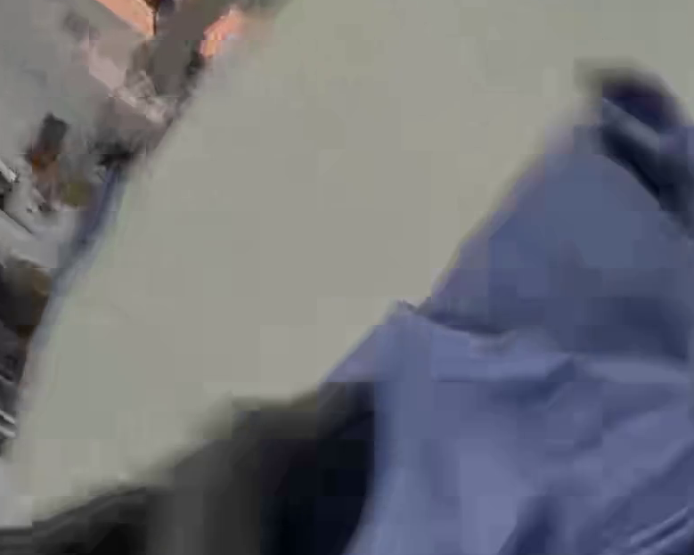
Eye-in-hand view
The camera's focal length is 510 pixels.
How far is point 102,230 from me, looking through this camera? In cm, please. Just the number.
100.2
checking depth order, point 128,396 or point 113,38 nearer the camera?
point 128,396
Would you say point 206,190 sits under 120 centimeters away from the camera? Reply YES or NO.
YES.
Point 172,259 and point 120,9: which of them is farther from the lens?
point 120,9
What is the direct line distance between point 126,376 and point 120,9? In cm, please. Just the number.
660.3
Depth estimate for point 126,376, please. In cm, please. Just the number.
46.0
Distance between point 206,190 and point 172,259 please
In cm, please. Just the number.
8.0
